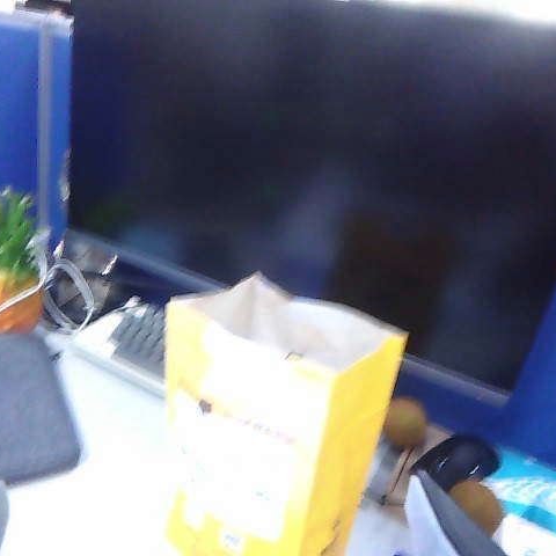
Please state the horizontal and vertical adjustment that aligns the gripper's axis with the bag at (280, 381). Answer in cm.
right: 2.0 cm / down: 16.9 cm
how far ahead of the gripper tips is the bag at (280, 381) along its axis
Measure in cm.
20.9 cm
